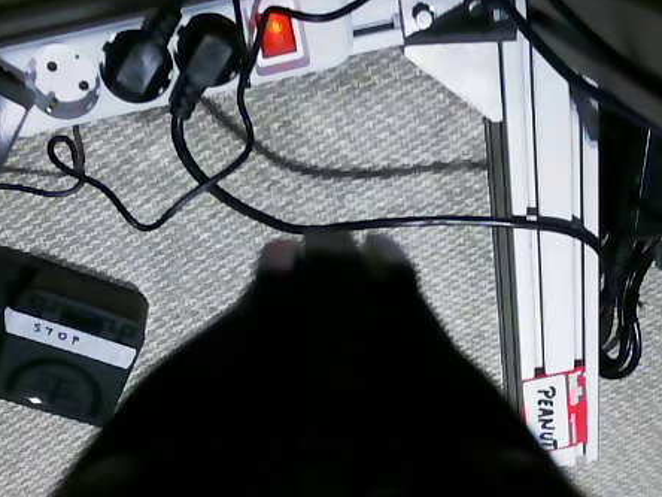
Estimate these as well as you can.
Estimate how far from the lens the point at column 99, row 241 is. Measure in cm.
54.0 cm
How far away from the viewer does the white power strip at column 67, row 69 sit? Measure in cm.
42.2 cm
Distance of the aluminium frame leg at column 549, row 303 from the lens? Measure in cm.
53.7 cm
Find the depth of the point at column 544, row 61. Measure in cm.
45.3 cm
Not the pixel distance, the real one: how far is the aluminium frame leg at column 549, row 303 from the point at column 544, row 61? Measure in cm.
16.4 cm
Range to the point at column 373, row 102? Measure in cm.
50.7 cm
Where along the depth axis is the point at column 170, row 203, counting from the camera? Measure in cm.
53.1 cm
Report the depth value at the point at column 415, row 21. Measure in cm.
43.7 cm
